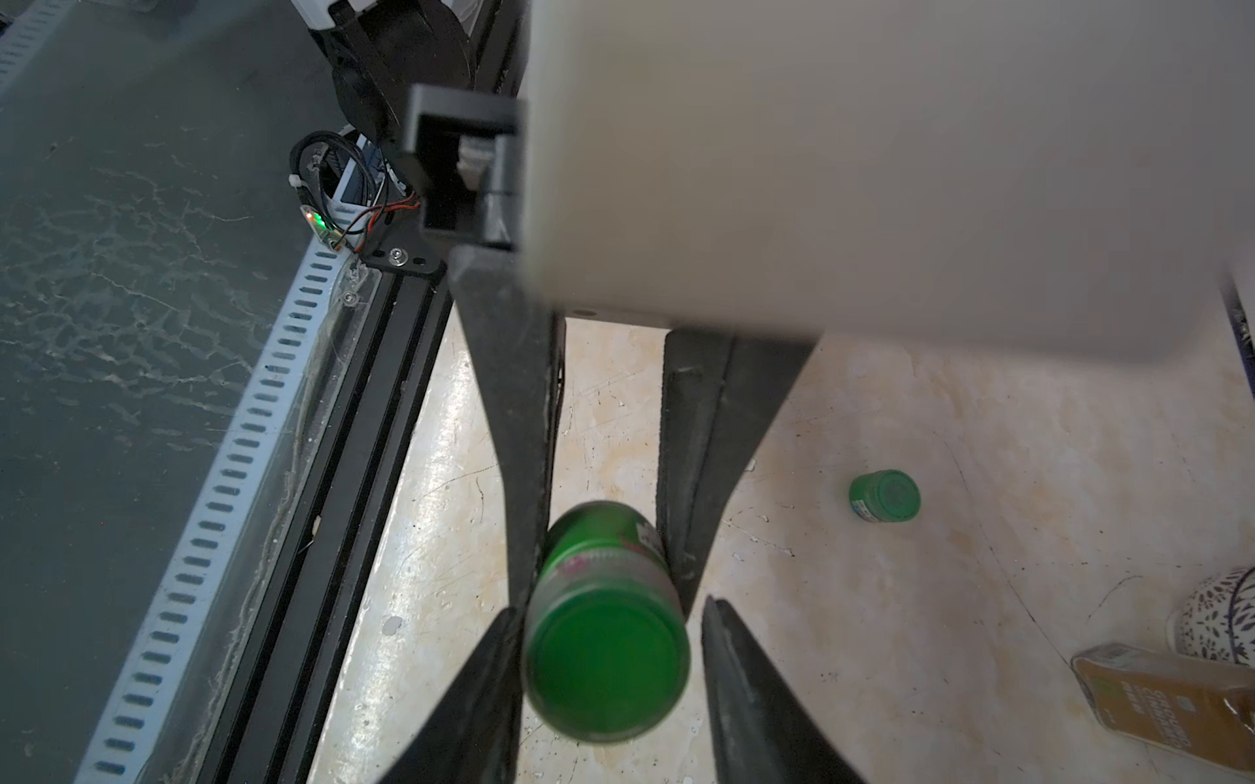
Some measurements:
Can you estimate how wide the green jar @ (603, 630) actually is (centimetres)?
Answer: 3.0 cm
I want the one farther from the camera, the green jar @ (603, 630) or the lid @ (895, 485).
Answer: The lid
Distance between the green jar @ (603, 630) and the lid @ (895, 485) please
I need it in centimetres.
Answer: 30.4 cm
